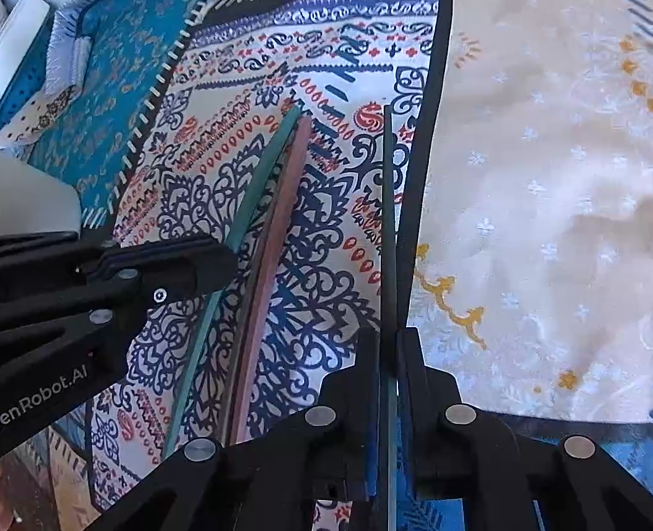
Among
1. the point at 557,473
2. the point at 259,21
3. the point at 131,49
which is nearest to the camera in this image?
the point at 557,473

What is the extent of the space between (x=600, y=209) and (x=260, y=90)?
0.16m

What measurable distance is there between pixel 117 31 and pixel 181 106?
194mm

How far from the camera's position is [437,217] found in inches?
5.11

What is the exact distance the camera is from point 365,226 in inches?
5.49

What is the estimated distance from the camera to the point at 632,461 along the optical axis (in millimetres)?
87

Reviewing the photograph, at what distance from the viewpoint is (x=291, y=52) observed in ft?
0.58

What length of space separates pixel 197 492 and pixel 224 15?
0.26m

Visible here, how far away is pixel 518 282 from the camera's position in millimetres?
116

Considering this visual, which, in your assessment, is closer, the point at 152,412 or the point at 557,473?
the point at 557,473

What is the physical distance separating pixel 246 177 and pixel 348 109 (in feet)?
0.18

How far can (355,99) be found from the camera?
0.15 meters

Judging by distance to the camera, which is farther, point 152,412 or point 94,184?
point 94,184

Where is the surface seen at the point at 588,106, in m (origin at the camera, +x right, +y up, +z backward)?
(0.100, 0.061, -0.112)

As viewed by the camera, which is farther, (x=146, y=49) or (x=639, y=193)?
(x=146, y=49)

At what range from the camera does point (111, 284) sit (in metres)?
0.11

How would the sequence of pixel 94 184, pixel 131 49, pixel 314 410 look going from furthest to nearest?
pixel 131 49 → pixel 94 184 → pixel 314 410

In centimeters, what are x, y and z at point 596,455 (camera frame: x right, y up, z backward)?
(5.2, -4.0, -5.5)

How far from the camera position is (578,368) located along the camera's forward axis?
0.10 m

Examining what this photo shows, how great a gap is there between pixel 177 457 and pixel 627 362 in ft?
0.44

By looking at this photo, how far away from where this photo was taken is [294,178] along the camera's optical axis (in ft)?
0.52

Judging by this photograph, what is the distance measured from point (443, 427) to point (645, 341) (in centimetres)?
8.5

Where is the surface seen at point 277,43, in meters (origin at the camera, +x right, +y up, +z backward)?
(-0.030, 0.119, -0.182)
